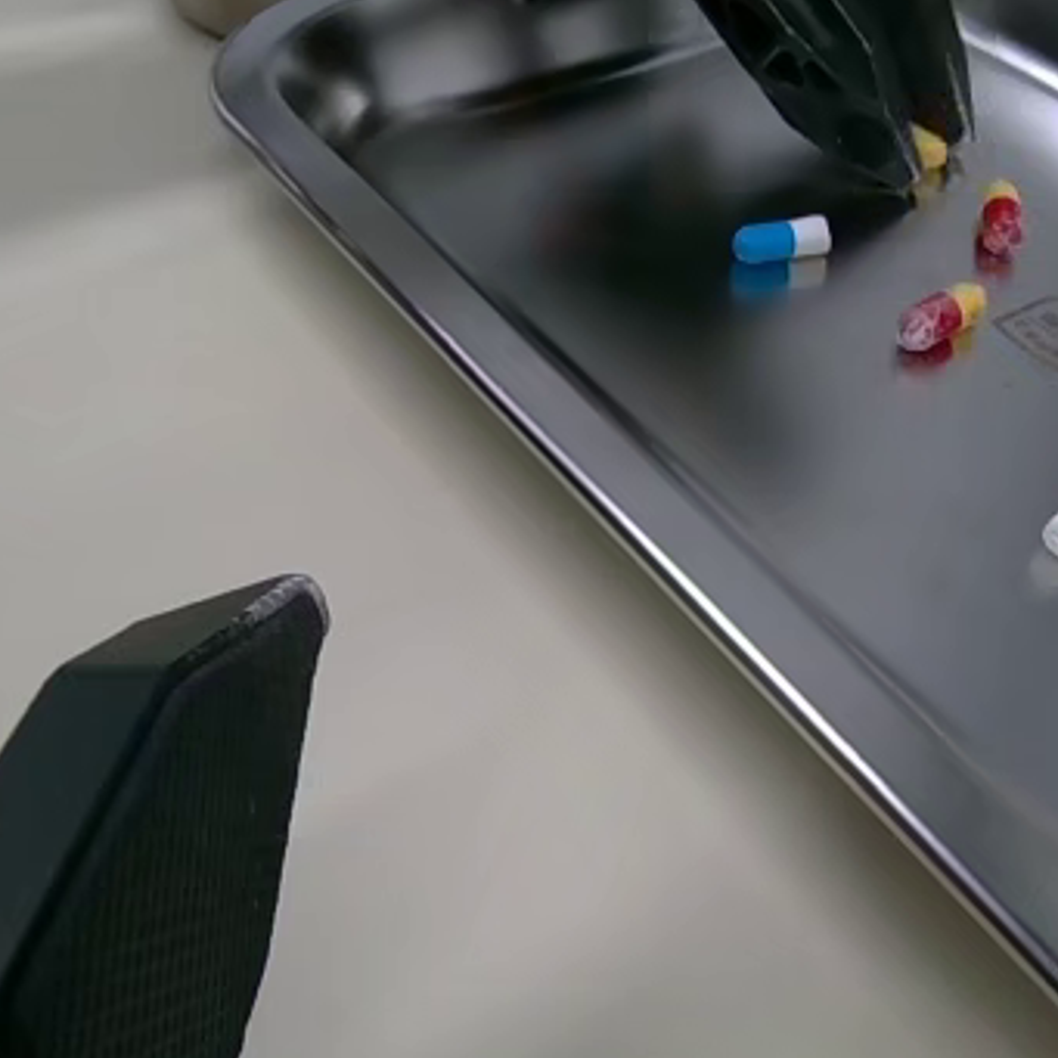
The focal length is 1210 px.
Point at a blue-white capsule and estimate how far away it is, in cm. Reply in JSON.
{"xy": [767, 243], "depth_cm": 23.1}
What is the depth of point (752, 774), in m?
0.151
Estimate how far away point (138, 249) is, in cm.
22.7
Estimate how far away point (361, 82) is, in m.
0.261
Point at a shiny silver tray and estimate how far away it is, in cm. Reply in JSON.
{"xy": [541, 175], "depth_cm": 25.2}
